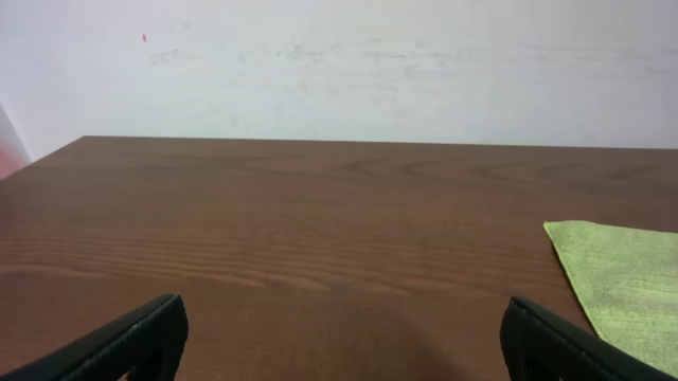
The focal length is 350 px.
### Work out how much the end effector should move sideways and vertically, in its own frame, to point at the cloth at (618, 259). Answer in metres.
0.285 m right / 0.146 m down

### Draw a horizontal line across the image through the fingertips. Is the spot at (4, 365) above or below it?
below

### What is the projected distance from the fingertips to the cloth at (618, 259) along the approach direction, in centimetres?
approx. 21.4 cm

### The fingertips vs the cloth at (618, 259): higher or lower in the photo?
lower

